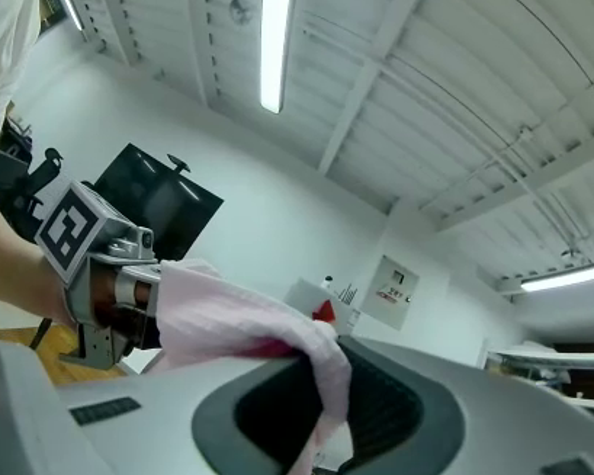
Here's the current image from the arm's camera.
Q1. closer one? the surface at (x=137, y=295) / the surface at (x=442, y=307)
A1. the surface at (x=137, y=295)

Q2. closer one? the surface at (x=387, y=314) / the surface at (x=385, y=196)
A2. the surface at (x=387, y=314)

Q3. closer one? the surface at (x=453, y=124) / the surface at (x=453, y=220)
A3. the surface at (x=453, y=124)

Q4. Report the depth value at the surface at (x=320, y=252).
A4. 2.15 m

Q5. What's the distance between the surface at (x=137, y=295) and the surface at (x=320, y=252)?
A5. 2.01 m

